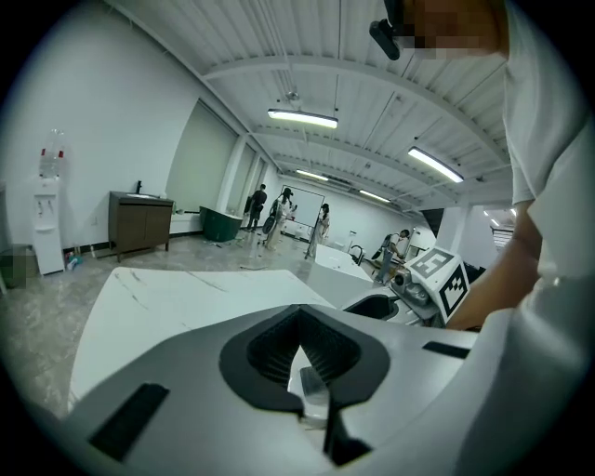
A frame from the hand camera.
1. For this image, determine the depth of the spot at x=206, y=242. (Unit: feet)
8.8
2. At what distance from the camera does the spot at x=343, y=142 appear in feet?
9.4
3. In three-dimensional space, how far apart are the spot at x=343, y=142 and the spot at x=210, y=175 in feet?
10.7
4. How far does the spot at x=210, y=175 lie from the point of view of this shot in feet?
9.5
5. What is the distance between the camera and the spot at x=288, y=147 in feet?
12.5
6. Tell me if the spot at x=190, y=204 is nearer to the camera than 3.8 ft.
No.
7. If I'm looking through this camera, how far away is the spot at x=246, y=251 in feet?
9.7
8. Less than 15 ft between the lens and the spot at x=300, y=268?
Yes.
